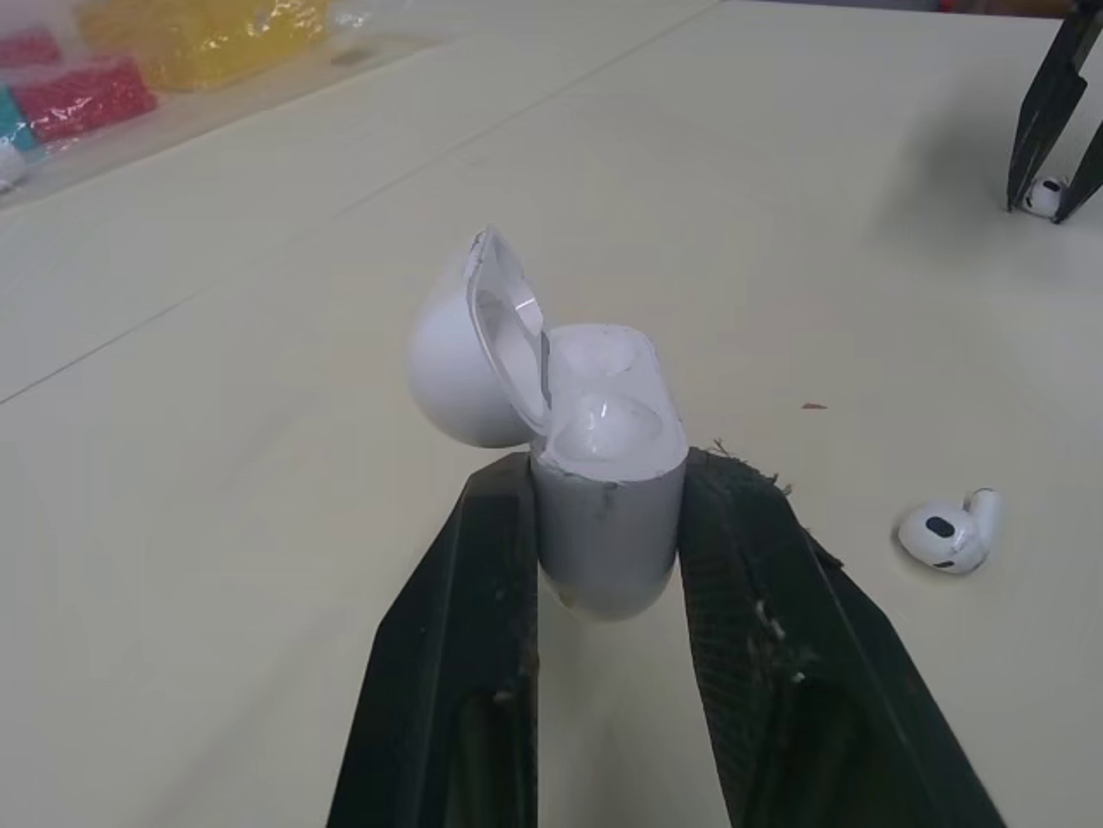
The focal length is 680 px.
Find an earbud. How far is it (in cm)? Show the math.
Location: (948, 535)
Edge pixels: (898, 532), (995, 532)
Apparent size = 995 - 898 = 97 px
Actual size ≈ 2.2 cm
Depth = focal length · actual size / apparent size = 680 · 2.2 / 97 = 15.4 cm
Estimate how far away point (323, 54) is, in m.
0.507
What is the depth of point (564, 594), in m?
0.093
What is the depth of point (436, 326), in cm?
8.5
